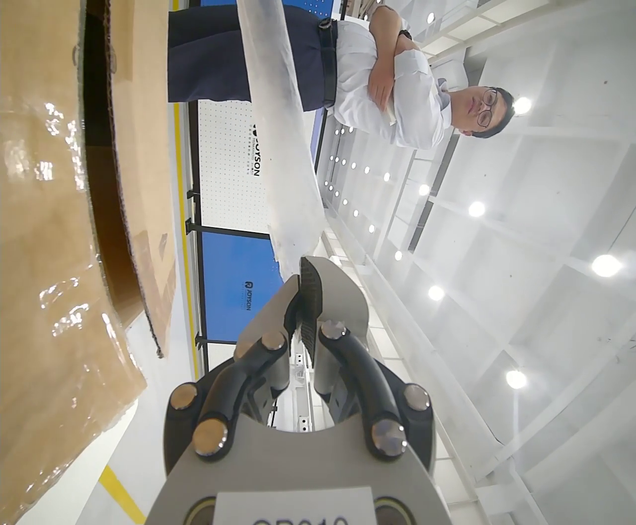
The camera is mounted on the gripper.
Question: What's the distance from my viewpoint to pixel (414, 430) in millimetres? Reply in plain English.
Answer: I'd estimate 61mm.

Question: i need the depth for pixel (219, 405)
I need it in millimetres. Reply in plain English.
Answer: Close to 62mm.

Question: Could you tell me how far apart pixel (176, 330) and pixel (381, 19) really are in millimetres? Reply in plain English.
Answer: It's about 2698mm.

Question: What is the direct line distance between pixel (387, 398) and pixel (414, 430) in millimetres? Reply in plain English.
Answer: It comes to 10mm.

Question: What's the front-to-back distance from pixel (395, 57) to pixel (206, 326), relative to the camera in millimetres? Reply in plain English.
Answer: Around 2229mm deeper.

Question: Figure out whether pixel (387, 398) or pixel (176, 330) is nearer the camera. Reply in plain English.
Answer: Pixel (387, 398) is closer.

